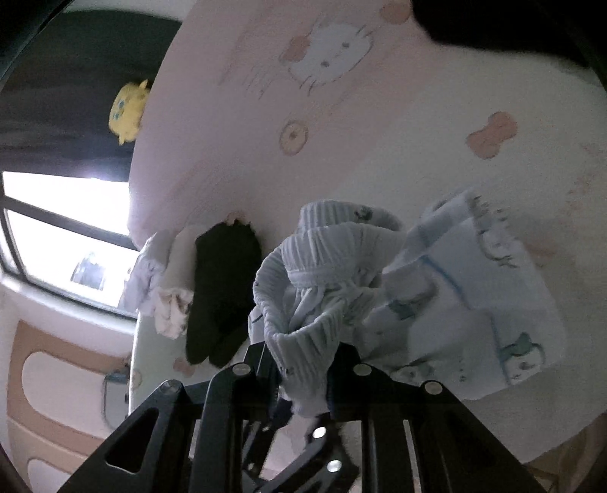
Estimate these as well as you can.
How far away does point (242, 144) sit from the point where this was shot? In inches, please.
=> Point (242, 144) sits about 17.7 in away.
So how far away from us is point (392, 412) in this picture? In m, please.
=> Estimated at 0.055 m.
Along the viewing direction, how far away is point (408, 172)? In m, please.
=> I'd estimate 0.221 m.
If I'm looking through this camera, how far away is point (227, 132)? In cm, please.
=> It's 43.9 cm away.
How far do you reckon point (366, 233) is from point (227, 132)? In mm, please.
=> Looks like 475 mm.
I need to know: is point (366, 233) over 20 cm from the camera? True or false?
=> false
